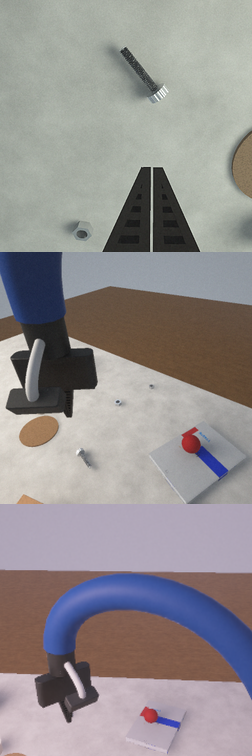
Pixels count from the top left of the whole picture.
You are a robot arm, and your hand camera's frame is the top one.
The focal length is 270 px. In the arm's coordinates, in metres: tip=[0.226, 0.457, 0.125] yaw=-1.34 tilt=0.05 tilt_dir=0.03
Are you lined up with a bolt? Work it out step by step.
Bolt: at (155, 89)
Where the gripper would land: (150, 87)
Error right in the picture ≈ 0.004 m
Error up in the picture ≈ -0.002 m
Picture right, in the arm's axes = (cos(yaw), sin(yaw)) = (cos(-1.34), sin(-1.34)) = (0.229, -0.973)
Picture up, in the arm's axes = (-sin(yaw), cos(yaw)) = (0.973, 0.229)
Move = error right × picture right + error up × picture up = 0.004 × (0.229, -0.973) + (-0.002) × (0.973, 0.229) = (-0.001, -0.004) m
New position = tip + move = (0.226, 0.457) + (-0.001, -0.004) = (0.225, 0.453) m
Length of the move = √((-0.001)² + (-0.004)²) = 0.004 m
Lined up (within 0.02 m)? 0.004 < 0.02, so yes
